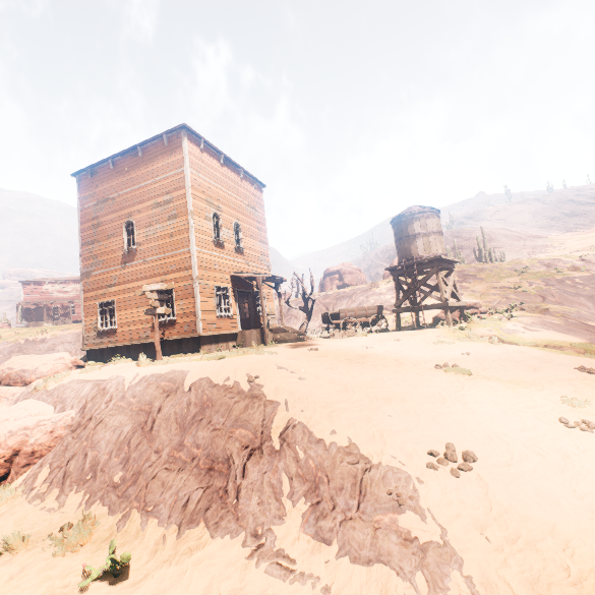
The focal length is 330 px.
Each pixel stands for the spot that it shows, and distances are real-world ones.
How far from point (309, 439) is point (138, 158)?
56.2 feet

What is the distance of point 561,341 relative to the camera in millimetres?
13669

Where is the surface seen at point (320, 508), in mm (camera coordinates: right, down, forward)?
(320, 2976, 4696)

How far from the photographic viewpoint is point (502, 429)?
5926 mm

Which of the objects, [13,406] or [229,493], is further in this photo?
[13,406]

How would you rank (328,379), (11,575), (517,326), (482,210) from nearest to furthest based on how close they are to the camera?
(11,575) → (328,379) → (517,326) → (482,210)

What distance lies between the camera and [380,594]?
11.8 ft

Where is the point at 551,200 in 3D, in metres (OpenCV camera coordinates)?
(57.05, -21.83, 74.59)

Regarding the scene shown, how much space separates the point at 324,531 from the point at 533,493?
8.85 feet

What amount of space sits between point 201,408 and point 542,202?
9208 cm

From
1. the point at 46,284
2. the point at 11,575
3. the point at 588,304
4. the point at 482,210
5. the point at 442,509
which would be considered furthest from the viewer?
the point at 482,210

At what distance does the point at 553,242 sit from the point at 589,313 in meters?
40.8

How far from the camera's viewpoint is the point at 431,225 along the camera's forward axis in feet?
56.3

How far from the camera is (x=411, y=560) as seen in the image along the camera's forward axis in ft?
12.3

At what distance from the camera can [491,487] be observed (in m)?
4.38

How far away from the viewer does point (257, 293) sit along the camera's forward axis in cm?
2065

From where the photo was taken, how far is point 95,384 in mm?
9620

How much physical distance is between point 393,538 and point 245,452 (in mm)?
2789

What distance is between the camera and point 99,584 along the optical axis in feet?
14.3

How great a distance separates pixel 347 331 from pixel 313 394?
10284 millimetres

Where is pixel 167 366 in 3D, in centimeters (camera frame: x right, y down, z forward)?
(-390, 205, 963)

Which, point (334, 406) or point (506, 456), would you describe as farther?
point (334, 406)
